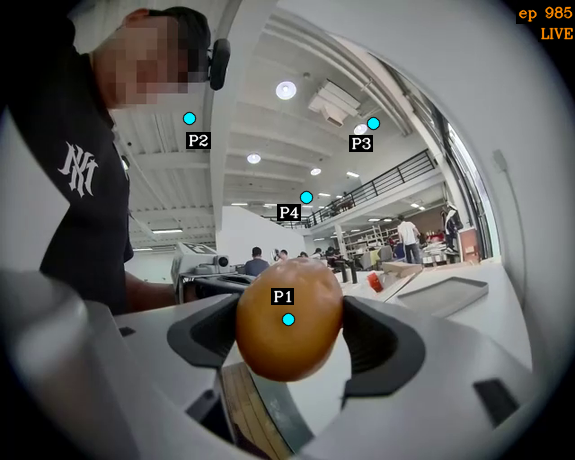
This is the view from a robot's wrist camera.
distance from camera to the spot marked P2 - 3.5 feet
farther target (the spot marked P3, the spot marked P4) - the spot marked P4
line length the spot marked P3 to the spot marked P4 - 14.4 feet
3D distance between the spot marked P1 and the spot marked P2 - 6.6 feet
